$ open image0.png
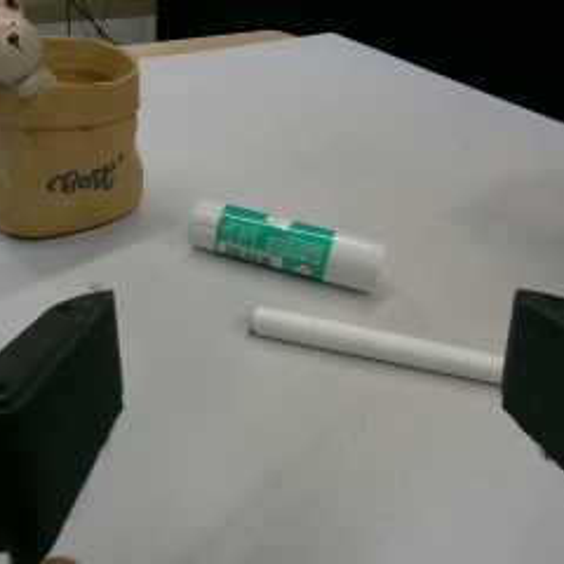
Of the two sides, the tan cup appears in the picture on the left.
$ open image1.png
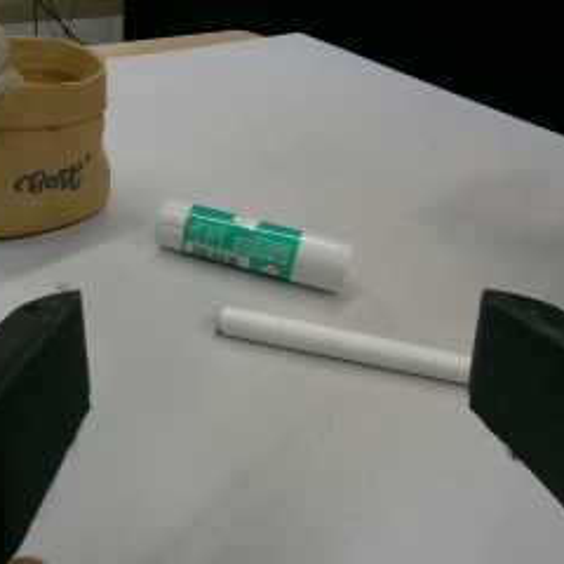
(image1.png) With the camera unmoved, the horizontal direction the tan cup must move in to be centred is right.
